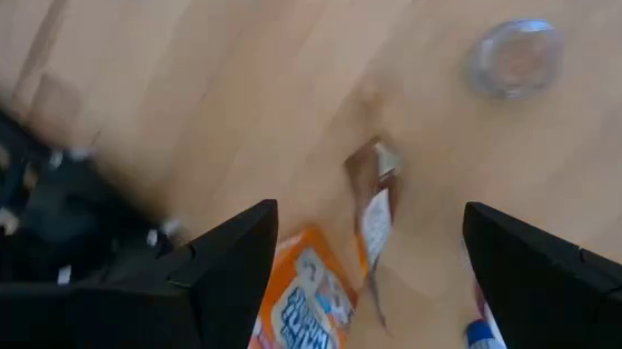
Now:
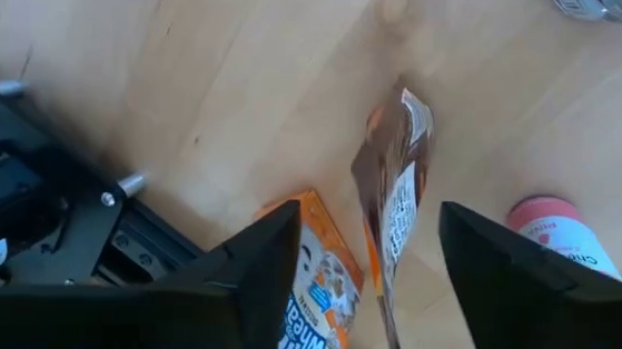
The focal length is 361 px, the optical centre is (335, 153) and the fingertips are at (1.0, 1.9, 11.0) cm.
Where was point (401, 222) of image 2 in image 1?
[377, 229]
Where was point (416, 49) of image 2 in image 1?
[386, 118]
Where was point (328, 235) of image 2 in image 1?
[329, 258]
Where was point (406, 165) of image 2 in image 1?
[379, 190]
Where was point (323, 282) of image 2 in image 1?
[325, 293]
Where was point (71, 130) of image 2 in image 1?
[126, 186]
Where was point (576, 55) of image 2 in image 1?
[490, 120]
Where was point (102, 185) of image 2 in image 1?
[149, 226]
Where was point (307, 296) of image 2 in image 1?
[314, 299]
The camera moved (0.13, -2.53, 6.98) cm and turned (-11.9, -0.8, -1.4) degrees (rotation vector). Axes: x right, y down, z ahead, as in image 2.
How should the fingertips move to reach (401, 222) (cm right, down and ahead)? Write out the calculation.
In image 1: (377, 229)
Lens distortion: small
Corrected for the turn = (377, 229) rotated by (11.9, 0.8, 1.4) degrees = (380, 154)
Parallax in y = 154 - 222 = -68 px
Pixels from centre = 154 - 153 = 1 px
Depth = (focal length * move down - pixels from centre * move ahead) / parallax = (361 * (-2.53) - 1 * 6.98) / (-68) = (-913.33 - 6.98) / (-68) = -920.31 / (-68) = 13.5 cm
Right of the camera = (x - centre x) * depth / focal length = (401 - 335) * 13.5 / 361 = 2.5 cm
Down from the camera = (y - centre y) * depth / focal length = (222 - 153) * 13.5 / 361 = 2.6 cm
Offset = (right, down, depth) - fingertips = (2.5, 2.6, 13.5) - (1.0, 1.9, 11.0) = (1.5, 0.7, 2.5) cm
Between the fingers? no
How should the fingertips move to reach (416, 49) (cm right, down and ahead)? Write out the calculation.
In image 1: (386, 118)
Lens distortion: small
Corrected for the turn = (386, 118) rotated by (11.9, 0.8, 1.4) degrees = (395, 41)
Parallax in x = 395 - 416 = -21 px
Pixels from centre = 395 - 335 = 60 px
Depth = (focal length * move right - pixels from centre * move ahead) / parallax = (361 * 0.13 - 60 * 6.98) / (-21) = (46.93 - 418.8) / (-21) = -371.87 / (-21) = 17.7 cm
Right of the camera = (x - centre x) * depth / focal length = (416 - 335) * 17.7 / 361 = 4.0 cm
Down from the camera = (y - centre y) * depth / focal length = (49 - 153) * 17.7 / 361 = -5.1 cm
Offset = (right, down, depth) - fingertips = (4.0, -5.1, 17.7) - (1.0, 1.9, 11.0) = (3.0, -7.0, 6.7) cm
Between the fingers? no
